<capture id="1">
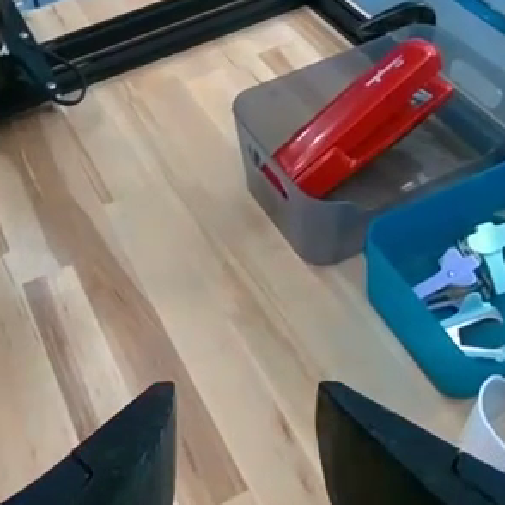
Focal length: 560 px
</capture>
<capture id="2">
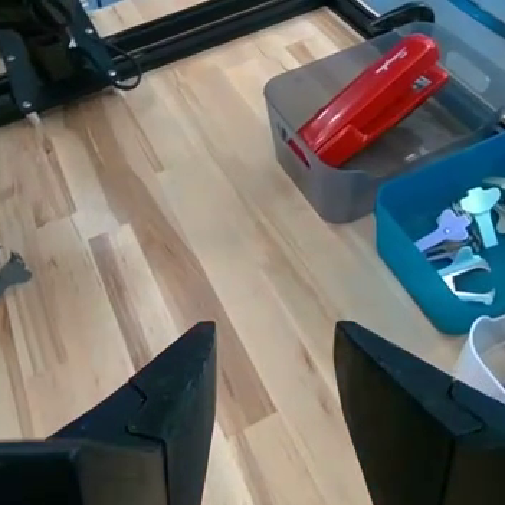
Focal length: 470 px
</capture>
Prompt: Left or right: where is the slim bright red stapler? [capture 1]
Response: right

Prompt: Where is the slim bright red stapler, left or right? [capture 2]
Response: right

